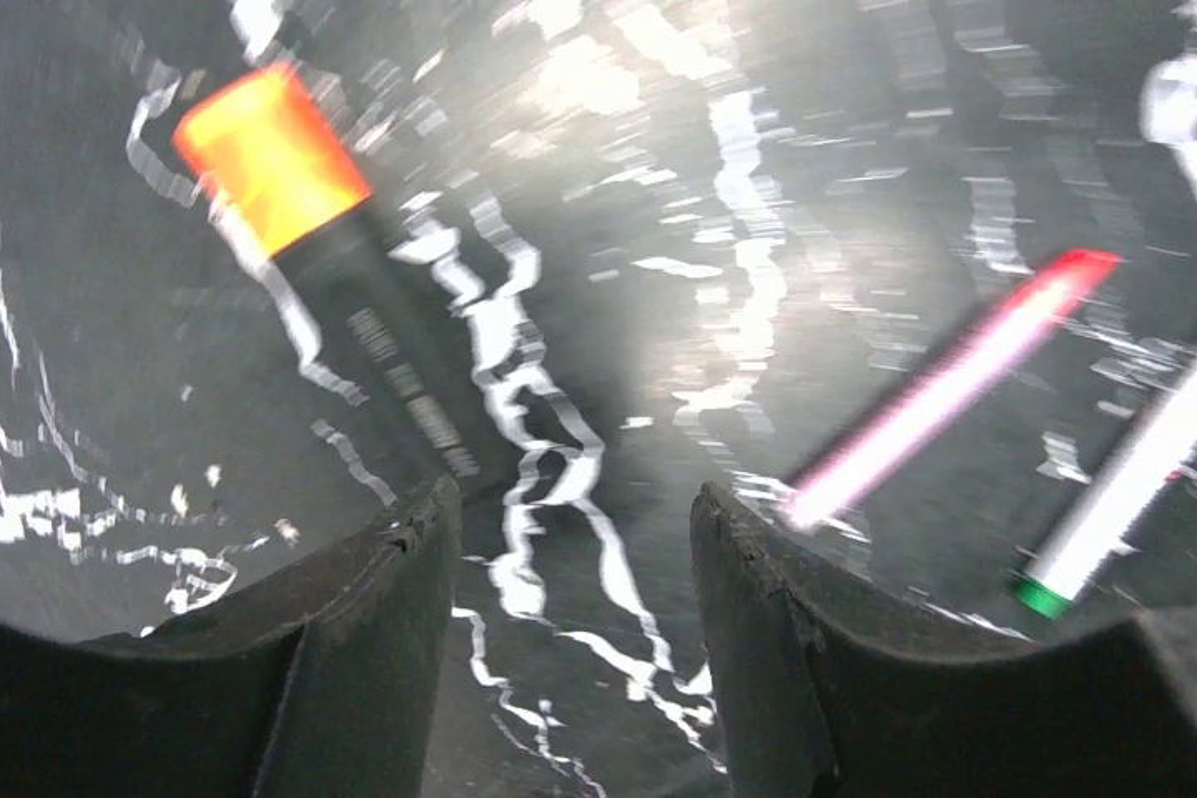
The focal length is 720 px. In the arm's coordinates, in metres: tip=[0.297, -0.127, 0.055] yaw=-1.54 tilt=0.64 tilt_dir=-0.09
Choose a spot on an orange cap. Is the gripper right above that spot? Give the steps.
Orange cap: at (256, 142)
Where the gripper would land: (559, 434)
Gap right in the image ≈ -0.066 m
Gap up in the image ≈ 0.071 m
Image right, in the arm's axes = (cos(yaw), sin(yaw)) = (cos(-1.54), sin(-1.54)) = (0.031, -1.000)
Image up, in the arm's axes = (-sin(yaw), cos(yaw)) = (1.000, 0.031)
Move = gap right × image right + gap up × image up = -0.066 × (0.031, -1.000) + 0.071 × (1.000, 0.031) = (0.069, 0.068) m
Target = tip + move = (0.297, -0.127) + (0.069, 0.068) = (0.366, -0.059) m
Length of the move = √(0.069² + 0.068²) = 0.097 m
Lined up (within 0.02 m)? 0.097 ≥ 0.02, so no
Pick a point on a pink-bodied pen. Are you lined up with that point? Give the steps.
Pink-bodied pen: at (1019, 323)
Where the gripper would land: (559, 434)
Gap right in the image ≈ 0.120 m
Gap up in the image ≈ 0.030 m
Image right, in the arm's axes = (cos(yaw), sin(yaw)) = (cos(-1.54), sin(-1.54)) = (0.031, -1.000)
Image up, in the arm's axes = (-sin(yaw), cos(yaw)) = (1.000, 0.031)
Move = gap right × image right + gap up × image up = 0.120 × (0.031, -1.000) + 0.030 × (1.000, 0.031) = (0.034, -0.119) m
Target = tip + move = (0.297, -0.127) + (0.034, -0.119) = (0.331, -0.246) m
Length of the move = √(0.034² + (-0.119)²) = 0.124 m
Lined up (within 0.02 m)? 0.124 ≥ 0.02, so no
